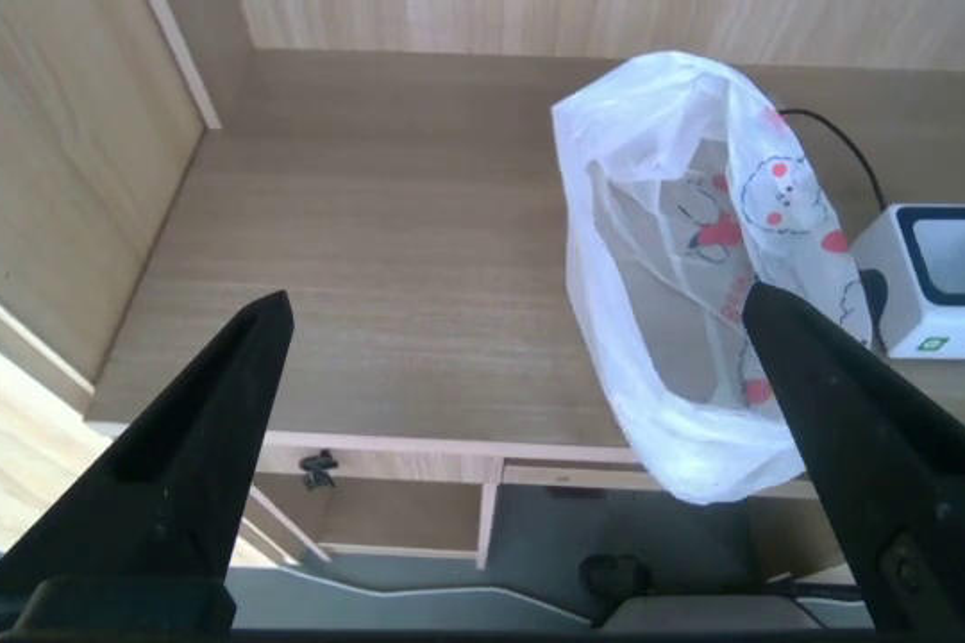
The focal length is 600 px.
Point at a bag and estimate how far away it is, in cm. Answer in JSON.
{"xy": [694, 268], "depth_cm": 51.8}
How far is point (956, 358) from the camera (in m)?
0.475
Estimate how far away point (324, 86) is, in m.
0.653
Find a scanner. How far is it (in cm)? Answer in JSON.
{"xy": [956, 277], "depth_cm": 44.6}
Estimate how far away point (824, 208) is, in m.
0.471
